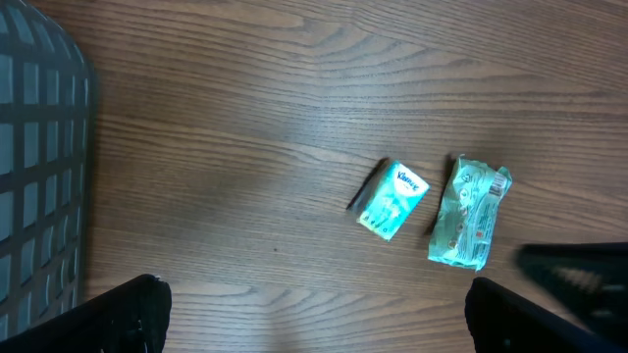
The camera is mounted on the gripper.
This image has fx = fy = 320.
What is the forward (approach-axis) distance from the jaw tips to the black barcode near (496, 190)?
~0.238 metres
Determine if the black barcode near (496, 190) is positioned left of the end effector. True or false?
false
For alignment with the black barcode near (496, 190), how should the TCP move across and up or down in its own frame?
right by 0.200 metres / down by 0.095 metres
